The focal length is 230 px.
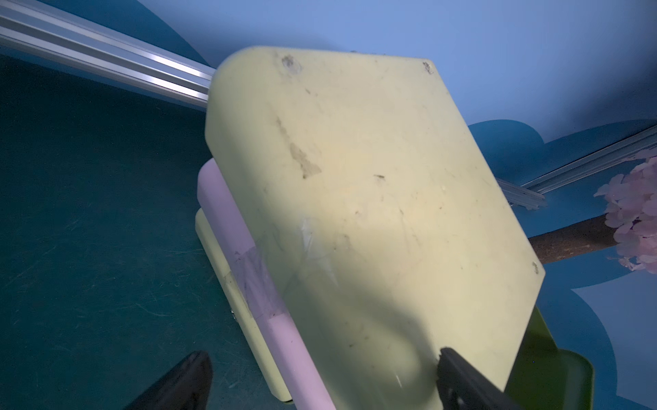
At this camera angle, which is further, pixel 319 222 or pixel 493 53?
pixel 493 53

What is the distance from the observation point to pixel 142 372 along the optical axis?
216mm

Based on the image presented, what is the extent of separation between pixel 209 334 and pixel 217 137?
0.720 ft

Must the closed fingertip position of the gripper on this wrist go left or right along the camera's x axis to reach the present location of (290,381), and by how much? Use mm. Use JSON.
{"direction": "left", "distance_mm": 25}

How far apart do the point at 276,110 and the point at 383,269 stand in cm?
8.1

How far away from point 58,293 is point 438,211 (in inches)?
12.77

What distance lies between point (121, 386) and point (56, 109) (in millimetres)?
285

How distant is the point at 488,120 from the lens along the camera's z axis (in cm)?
42.7

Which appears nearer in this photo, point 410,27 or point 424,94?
point 424,94

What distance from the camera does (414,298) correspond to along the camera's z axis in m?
0.104

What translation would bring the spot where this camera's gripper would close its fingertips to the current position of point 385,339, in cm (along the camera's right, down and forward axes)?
(2.5, -0.4, -0.2)

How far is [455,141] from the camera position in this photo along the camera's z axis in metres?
0.172

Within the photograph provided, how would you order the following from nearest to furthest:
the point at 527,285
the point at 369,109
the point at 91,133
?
the point at 369,109 → the point at 527,285 → the point at 91,133

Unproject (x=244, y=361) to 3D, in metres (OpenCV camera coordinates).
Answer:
(-0.090, 0.150, 0.257)

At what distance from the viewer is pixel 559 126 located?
0.460 meters

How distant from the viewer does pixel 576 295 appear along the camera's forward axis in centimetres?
55.6

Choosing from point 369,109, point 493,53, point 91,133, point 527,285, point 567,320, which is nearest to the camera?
point 369,109

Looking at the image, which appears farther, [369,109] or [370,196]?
[369,109]

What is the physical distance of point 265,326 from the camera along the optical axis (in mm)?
166

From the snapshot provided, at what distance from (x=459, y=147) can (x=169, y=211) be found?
30.5cm

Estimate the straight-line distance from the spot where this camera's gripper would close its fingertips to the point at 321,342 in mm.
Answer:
10

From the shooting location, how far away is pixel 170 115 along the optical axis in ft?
1.021

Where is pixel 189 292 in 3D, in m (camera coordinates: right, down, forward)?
(-0.150, 0.078, 0.254)

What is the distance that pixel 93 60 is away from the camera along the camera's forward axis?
230 mm

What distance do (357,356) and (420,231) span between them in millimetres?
65

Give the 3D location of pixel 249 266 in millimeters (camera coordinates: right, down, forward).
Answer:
(-52, 32, 159)

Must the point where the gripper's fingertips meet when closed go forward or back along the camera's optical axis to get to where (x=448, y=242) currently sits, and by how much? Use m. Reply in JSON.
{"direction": "forward", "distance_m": 0.034}
